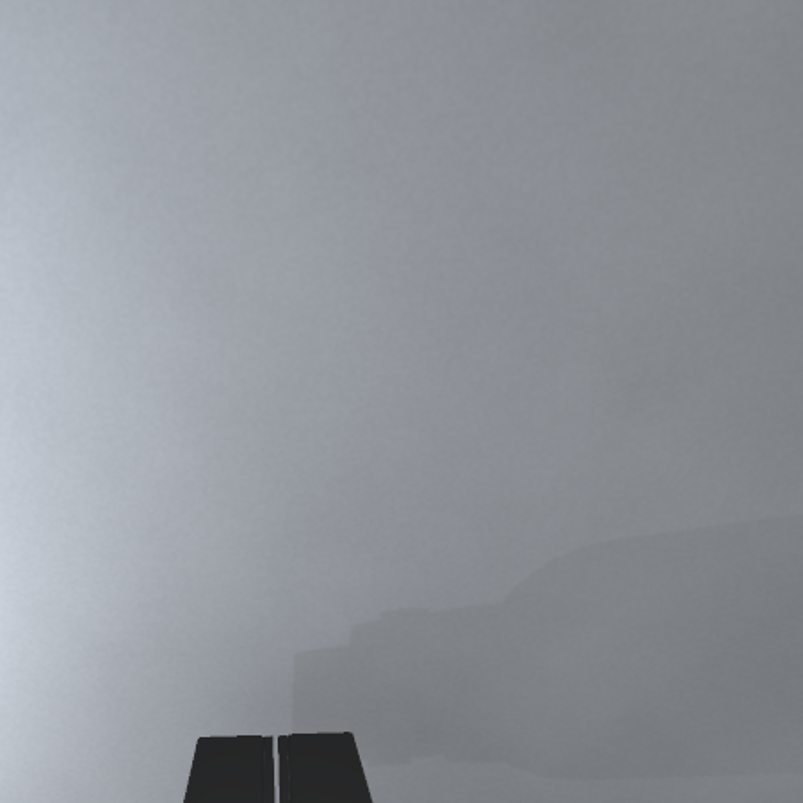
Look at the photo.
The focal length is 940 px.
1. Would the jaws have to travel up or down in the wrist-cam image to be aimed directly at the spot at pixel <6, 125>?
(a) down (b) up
(b)
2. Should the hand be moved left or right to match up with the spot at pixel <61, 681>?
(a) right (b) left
(b)
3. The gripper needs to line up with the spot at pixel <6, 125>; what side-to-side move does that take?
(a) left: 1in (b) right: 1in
(a)
